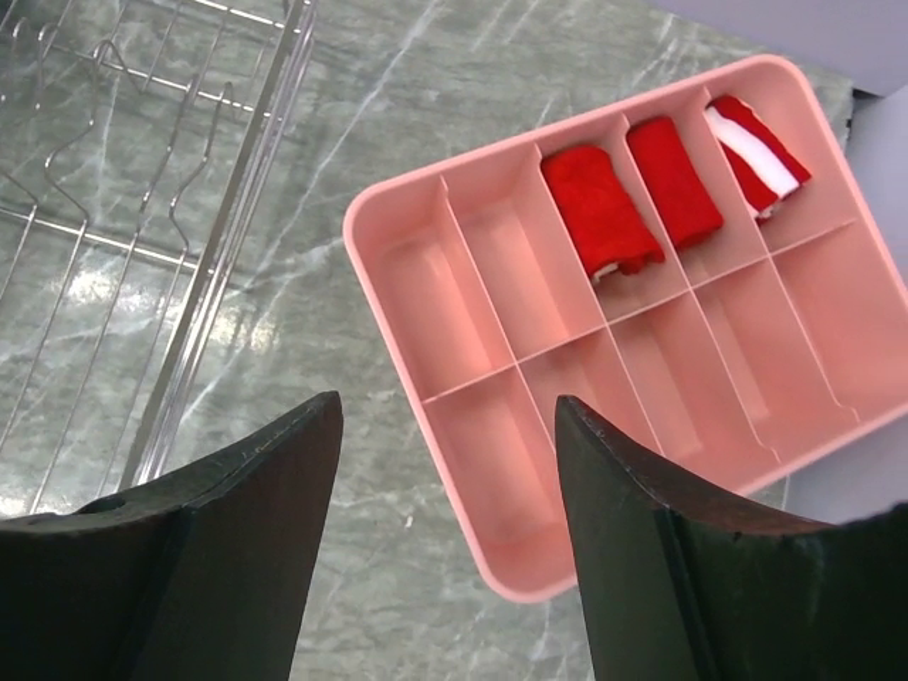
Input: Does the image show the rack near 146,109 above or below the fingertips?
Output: above
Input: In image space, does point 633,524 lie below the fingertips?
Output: yes
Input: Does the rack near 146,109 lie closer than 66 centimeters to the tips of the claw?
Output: yes
